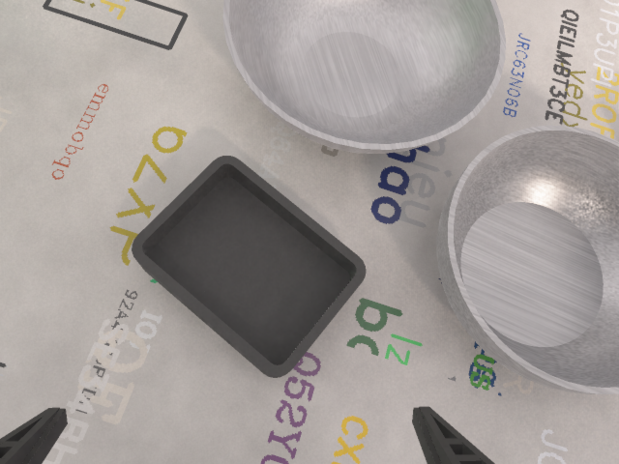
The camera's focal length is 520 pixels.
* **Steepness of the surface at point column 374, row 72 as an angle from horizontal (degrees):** 0
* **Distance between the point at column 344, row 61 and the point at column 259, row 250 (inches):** 5
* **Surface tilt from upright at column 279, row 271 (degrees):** 90
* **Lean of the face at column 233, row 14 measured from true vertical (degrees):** 19
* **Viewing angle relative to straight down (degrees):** 19
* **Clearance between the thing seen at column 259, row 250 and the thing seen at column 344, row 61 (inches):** 1
